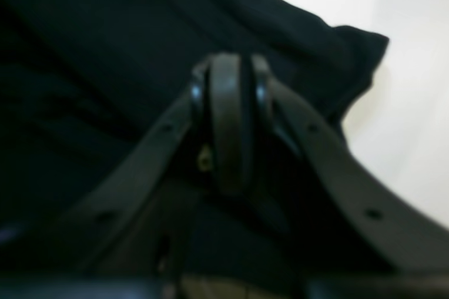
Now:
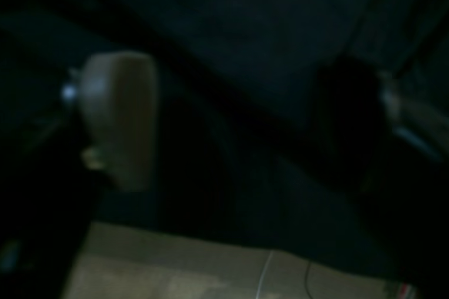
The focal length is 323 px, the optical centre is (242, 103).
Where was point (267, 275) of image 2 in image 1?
out of view
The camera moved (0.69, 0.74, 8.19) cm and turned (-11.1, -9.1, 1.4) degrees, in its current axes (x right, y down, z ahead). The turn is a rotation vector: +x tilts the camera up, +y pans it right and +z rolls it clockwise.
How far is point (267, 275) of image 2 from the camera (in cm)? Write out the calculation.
In image 1: out of view, so can't triangulate
Depth by eye ≈ 96.3 cm
